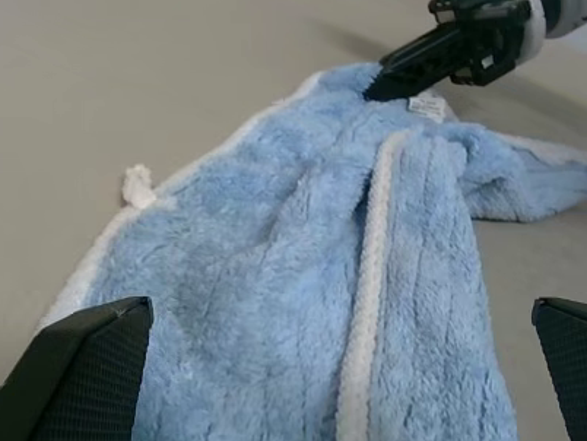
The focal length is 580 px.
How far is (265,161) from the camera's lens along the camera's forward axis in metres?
0.24

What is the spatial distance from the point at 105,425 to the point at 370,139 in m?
0.21

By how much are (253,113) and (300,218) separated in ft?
0.35

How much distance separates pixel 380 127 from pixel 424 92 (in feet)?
0.24

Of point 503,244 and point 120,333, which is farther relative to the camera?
point 503,244

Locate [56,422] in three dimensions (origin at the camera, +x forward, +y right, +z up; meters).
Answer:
(0.062, -0.027, -0.023)

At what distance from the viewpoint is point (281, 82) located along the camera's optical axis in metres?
0.33

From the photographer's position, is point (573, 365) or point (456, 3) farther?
point (456, 3)

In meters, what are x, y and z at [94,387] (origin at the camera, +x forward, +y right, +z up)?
(0.074, -0.026, -0.022)

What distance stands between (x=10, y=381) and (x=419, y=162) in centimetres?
20.1

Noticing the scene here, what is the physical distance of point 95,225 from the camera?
197 millimetres

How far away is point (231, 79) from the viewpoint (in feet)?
1.03

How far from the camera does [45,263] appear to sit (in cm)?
17.7

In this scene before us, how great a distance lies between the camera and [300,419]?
0.471 feet

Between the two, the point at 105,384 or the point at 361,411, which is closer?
the point at 105,384

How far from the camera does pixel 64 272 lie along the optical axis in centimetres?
17.6

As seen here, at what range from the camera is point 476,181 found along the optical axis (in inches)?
10.55
